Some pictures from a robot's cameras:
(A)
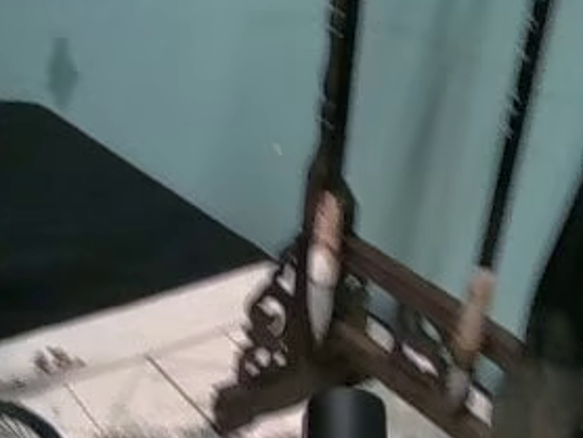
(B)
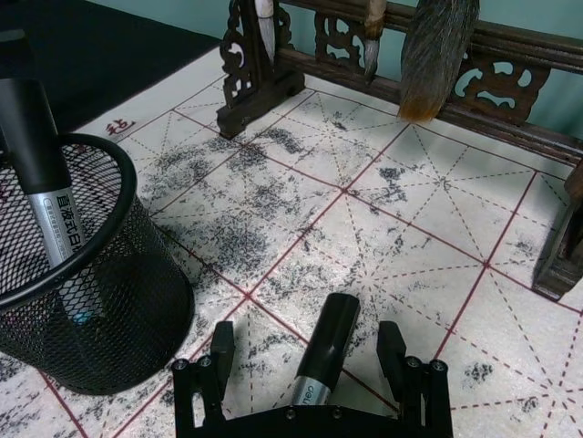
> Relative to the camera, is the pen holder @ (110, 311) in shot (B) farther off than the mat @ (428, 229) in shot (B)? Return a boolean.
false
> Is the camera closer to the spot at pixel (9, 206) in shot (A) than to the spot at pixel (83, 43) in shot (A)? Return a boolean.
true
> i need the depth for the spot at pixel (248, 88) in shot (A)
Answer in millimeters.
564
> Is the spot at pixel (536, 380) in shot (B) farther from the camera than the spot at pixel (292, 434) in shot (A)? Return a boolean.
false
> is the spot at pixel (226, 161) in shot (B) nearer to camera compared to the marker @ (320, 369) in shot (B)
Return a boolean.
false
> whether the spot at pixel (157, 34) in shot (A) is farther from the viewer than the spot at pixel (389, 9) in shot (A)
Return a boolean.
true
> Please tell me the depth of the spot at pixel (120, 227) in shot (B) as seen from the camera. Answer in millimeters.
125
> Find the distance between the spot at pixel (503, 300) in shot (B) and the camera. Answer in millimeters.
194
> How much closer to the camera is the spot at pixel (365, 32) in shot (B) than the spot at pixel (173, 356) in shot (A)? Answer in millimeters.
226
